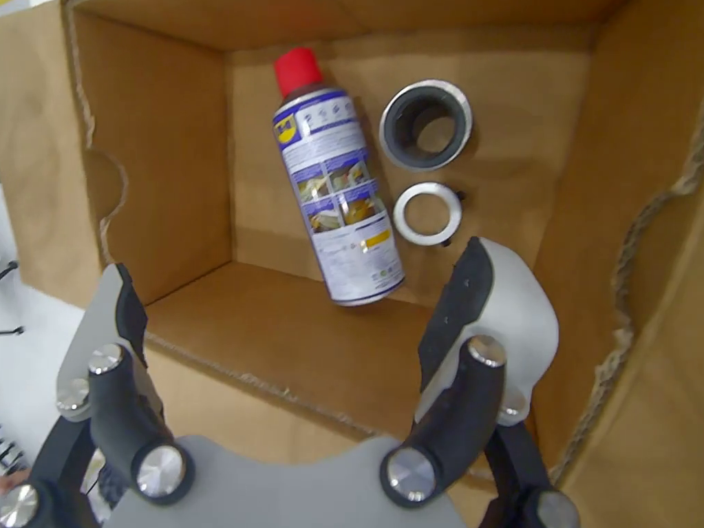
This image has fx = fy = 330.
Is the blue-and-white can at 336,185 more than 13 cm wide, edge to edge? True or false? False
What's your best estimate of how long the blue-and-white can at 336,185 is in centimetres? 19.7 cm
